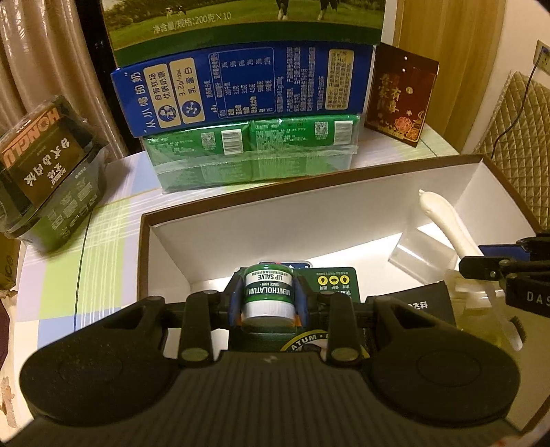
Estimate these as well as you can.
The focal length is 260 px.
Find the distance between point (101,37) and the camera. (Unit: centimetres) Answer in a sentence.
From where the picture was taken, point (101,37) is about 71.7 cm away.
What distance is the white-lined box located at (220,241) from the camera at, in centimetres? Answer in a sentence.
Relative to the camera, the white-lined box located at (220,241) sits at a depth of 21.1 cm.
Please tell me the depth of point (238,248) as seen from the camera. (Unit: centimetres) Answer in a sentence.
Relative to the camera, point (238,248) sits at a depth of 22.4 cm.
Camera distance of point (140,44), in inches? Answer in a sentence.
Seen from the camera, point (140,44) lies at a depth of 7.1 in.
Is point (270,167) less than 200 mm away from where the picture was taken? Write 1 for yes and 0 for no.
0
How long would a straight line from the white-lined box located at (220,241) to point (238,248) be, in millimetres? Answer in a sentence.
The white-lined box located at (220,241) and point (238,248) are 21 mm apart.
